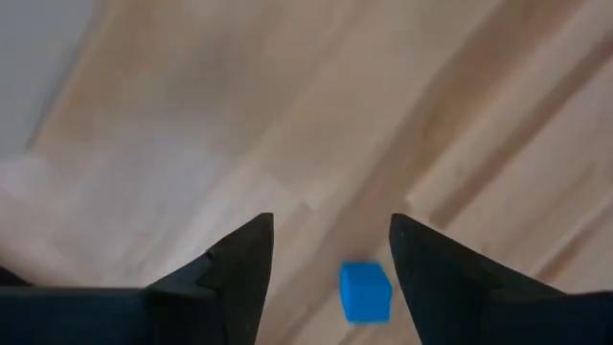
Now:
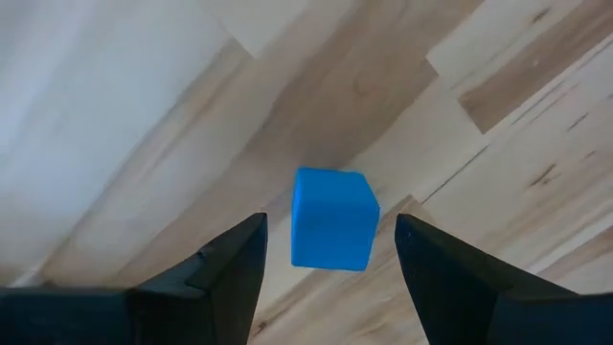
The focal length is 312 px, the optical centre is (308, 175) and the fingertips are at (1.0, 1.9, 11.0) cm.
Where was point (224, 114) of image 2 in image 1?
[299, 240]
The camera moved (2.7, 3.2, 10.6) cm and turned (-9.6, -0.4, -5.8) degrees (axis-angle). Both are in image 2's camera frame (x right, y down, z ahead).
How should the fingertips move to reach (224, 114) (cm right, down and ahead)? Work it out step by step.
Match in image 1: (299, 240)
Lens distortion: small
Without the rotation = (299, 240) rotated by (9.6, 0.4, 5.8) degrees = (298, 186)
Disparity in x = 298 - 224 = 74 px
Pixels from centre = 298 - 308 = -10 px
Depth = (focal length · move right - pixels from centre · move ahead) / disparity = (312 · 2.7 - (-10) · 10.6) / 74 = (842.4 - (-106)) / 74 = 948.4 / 74 = 12.8 cm
Right of the camera = (x - centre x) · depth / focal length = (224 - 308) · 12.8 / 312 = -3.4 cm
Down from the camera = (y - centre y) · depth / focal length = (114 - 175) · 12.8 / 312 = -2.5 cm
From the fingertips = (right, down, depth) - fingertips = (-3.4, -2.5, 12.8) - (1.0, 1.9, 11.0) = (-4.4, -4.4, 1.8) cm
Between the fingers? no
